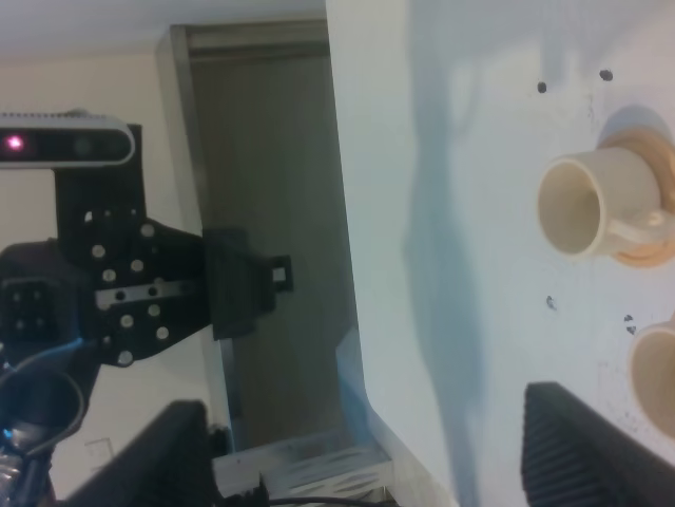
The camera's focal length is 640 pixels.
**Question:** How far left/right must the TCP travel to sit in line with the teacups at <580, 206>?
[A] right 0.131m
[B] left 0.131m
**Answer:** A

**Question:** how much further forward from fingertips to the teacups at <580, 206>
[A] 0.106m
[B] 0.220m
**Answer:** B

